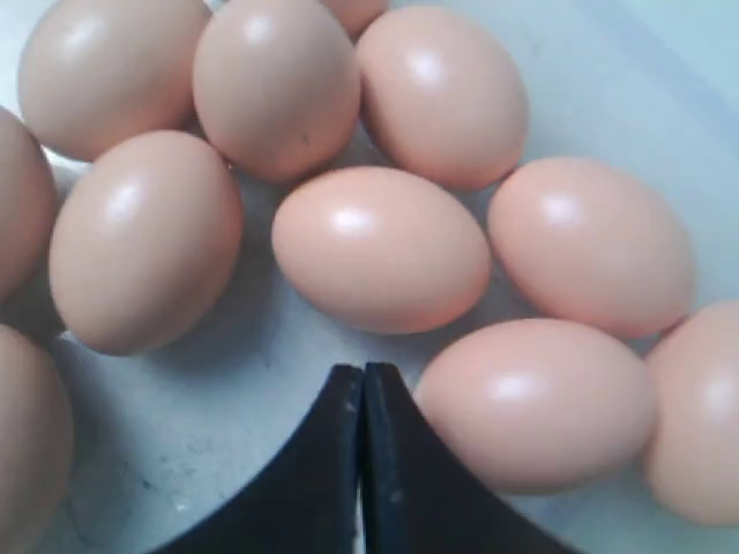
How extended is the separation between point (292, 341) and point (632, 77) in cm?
15.4

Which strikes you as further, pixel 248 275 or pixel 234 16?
pixel 248 275

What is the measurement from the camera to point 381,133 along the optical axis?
6.07 inches

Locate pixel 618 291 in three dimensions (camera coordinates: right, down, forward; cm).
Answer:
(6.2, 1.0, 14.1)

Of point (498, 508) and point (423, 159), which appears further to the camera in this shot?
point (423, 159)

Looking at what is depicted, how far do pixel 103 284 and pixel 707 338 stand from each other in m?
0.14

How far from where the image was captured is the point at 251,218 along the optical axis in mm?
178

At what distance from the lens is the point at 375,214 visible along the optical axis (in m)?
0.13

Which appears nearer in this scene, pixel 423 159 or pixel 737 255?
pixel 423 159

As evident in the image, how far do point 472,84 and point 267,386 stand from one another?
0.10m

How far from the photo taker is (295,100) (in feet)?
0.44

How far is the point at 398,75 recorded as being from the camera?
0.483 ft

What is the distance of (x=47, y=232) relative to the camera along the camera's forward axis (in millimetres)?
140

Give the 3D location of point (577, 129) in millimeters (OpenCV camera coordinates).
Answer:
(74, -43, 201)

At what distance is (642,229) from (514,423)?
57mm

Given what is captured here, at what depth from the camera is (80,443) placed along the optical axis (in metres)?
0.16

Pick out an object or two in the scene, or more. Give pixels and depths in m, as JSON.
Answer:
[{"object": "egg", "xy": [535, 401], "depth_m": 0.127}]

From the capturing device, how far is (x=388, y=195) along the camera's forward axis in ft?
0.44
